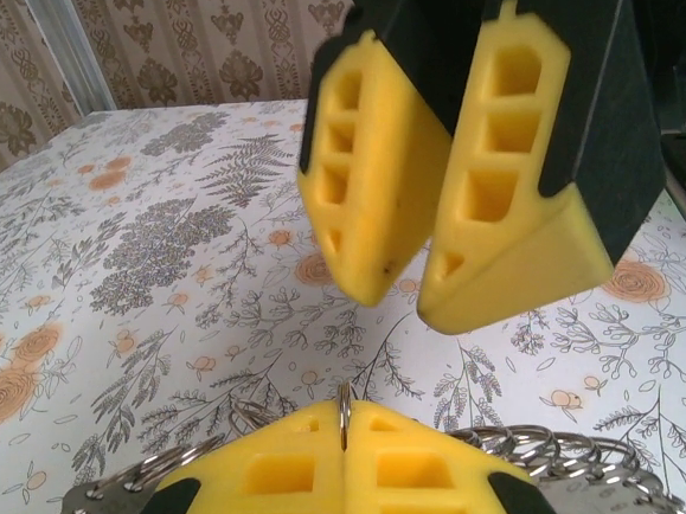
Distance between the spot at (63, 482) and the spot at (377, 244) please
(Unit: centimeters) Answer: 22.2 centimeters.
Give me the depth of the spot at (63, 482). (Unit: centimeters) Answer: 23.0 centimeters.
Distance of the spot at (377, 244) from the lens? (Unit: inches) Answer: 4.6 inches.
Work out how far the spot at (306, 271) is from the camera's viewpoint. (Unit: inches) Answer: 13.3 inches.
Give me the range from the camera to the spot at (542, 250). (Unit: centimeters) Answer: 8.4 centimeters.
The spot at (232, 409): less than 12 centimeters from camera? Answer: No.
